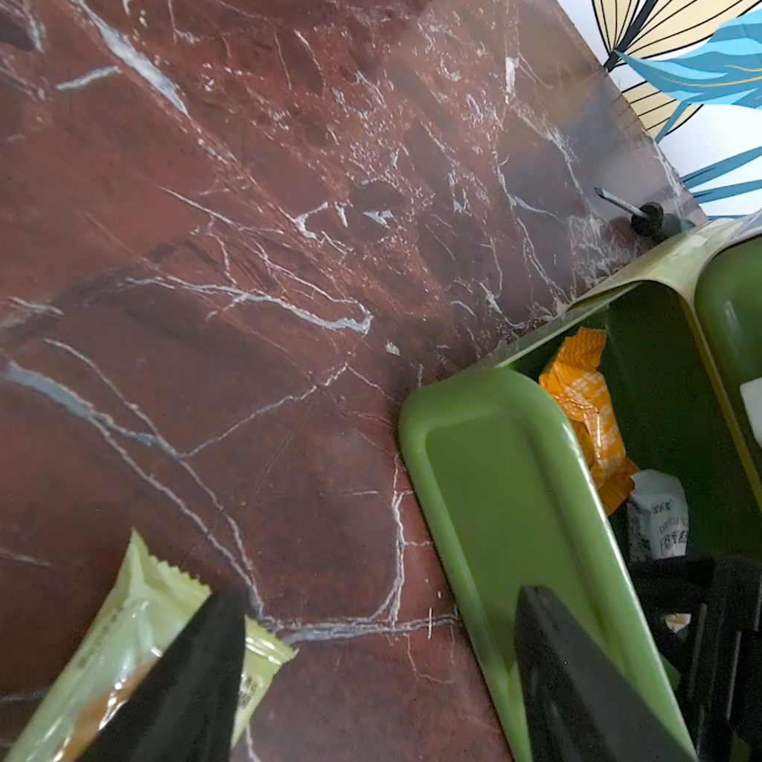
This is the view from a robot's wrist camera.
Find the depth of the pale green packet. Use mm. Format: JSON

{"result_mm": 114}

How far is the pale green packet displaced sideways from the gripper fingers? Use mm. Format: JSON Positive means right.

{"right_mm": -51}

